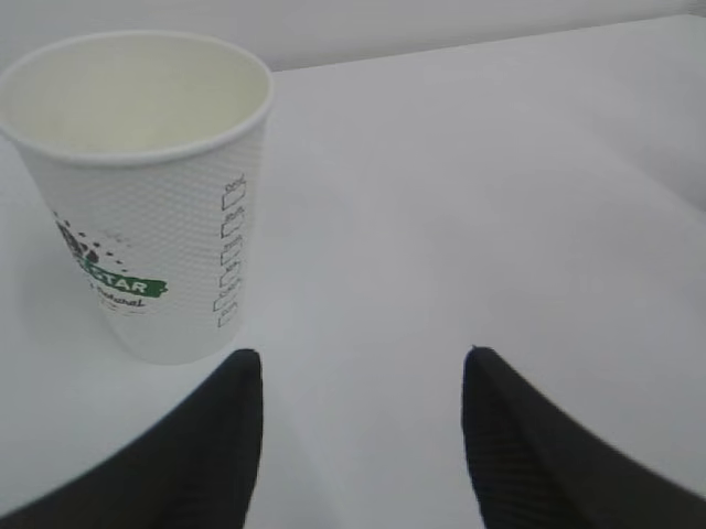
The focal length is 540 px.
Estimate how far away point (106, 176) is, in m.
0.150
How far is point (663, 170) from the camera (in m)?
0.389
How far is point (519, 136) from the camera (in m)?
0.405
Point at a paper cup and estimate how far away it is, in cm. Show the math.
Location: (136, 127)
Opposite edges: (103, 309), (144, 32)
Span in pixels = sqrt((144 - 103)^2 + (309 - 32)^2) = 280 px
Real span: about 10.5 cm
Distance = focal length * real span / span in pixels = 540 * 10.5 / 280 = 20.2 cm
